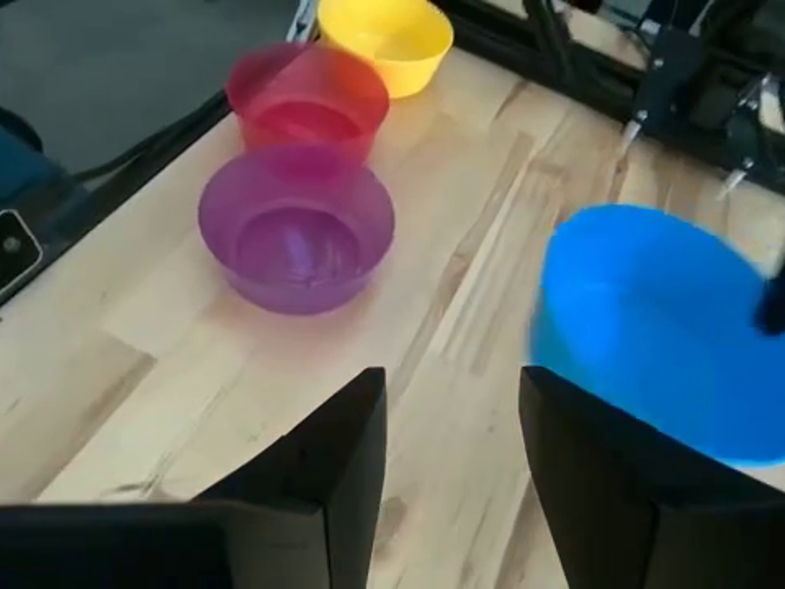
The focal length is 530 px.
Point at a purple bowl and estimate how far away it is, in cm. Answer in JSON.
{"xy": [296, 206], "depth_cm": 38.8}
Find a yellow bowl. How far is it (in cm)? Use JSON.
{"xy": [394, 31], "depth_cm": 50.8}
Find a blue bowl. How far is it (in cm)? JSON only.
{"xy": [646, 334], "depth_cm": 24.2}
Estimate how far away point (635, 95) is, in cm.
52.7
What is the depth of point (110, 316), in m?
0.318
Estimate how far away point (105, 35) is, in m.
1.824
